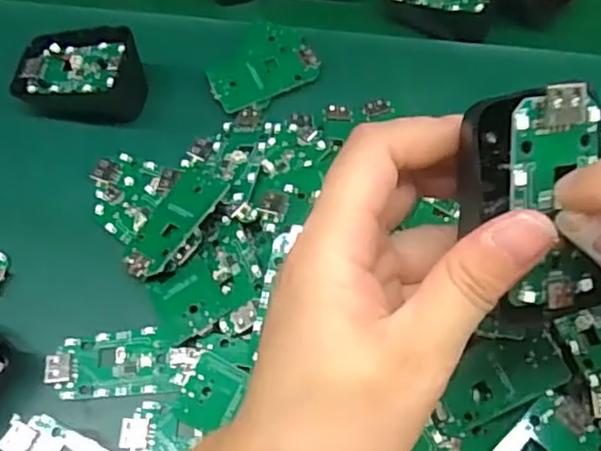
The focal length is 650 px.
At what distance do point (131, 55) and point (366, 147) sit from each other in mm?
211

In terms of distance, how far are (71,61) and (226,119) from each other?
0.090 metres

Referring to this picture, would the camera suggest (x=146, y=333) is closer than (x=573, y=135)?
No

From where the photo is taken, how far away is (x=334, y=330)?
171 millimetres

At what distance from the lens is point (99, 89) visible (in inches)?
13.46

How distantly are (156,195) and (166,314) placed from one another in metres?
0.065

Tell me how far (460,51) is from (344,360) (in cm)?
27.2

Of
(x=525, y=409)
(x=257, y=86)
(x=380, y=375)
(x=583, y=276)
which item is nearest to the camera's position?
(x=380, y=375)

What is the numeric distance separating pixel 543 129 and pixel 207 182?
0.192 m

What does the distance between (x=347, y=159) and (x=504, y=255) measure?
0.167ft

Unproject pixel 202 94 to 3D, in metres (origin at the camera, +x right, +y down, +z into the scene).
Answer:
(-0.055, -0.074, 0.368)

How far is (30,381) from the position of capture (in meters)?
0.305

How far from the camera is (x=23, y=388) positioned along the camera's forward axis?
0.304 metres

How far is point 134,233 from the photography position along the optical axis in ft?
1.087

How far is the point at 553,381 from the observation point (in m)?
0.273

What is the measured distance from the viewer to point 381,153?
185 mm

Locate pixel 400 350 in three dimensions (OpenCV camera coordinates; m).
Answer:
(0.026, 0.033, 0.172)

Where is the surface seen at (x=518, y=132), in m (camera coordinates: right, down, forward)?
(0.061, -0.026, 0.180)

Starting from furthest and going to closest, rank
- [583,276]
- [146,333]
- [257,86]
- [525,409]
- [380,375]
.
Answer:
[257,86] → [146,333] → [525,409] → [583,276] → [380,375]

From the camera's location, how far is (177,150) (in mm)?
357

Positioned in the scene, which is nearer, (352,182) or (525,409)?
(352,182)

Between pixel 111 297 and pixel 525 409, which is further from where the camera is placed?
pixel 111 297

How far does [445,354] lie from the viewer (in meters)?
0.176
